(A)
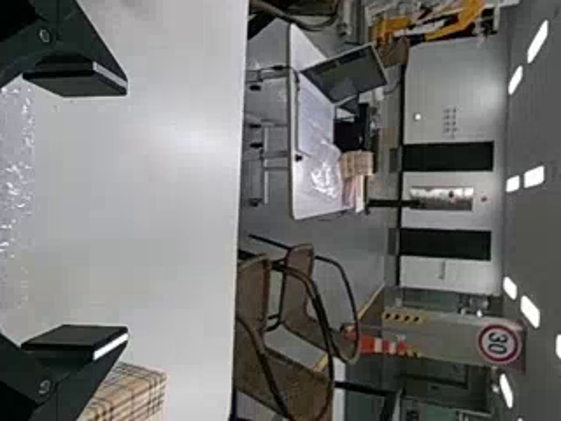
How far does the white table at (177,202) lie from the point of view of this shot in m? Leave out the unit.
0.51
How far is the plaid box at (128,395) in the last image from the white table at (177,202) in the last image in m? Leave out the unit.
0.27
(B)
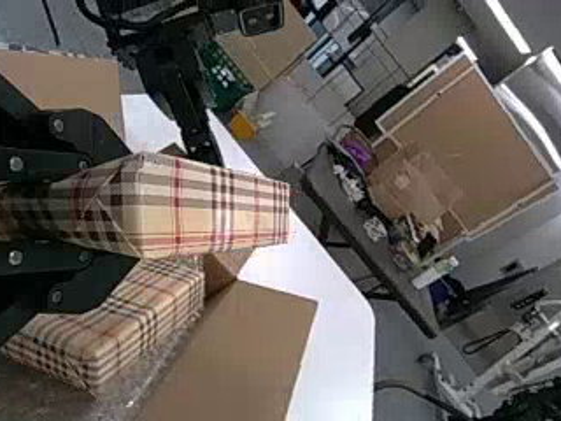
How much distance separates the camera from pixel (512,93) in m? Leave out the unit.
3.29
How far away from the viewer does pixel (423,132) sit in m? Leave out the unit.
3.20
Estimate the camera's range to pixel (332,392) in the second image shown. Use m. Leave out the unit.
0.53
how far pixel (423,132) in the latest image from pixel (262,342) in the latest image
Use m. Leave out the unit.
3.27
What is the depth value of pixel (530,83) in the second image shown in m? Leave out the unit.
3.25
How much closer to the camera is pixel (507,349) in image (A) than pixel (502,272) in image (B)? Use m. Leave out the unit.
0.70
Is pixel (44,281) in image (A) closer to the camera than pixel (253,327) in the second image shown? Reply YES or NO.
NO
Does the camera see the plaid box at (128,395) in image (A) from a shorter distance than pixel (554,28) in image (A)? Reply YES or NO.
YES
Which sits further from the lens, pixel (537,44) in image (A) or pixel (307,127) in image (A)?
pixel (537,44) in image (A)
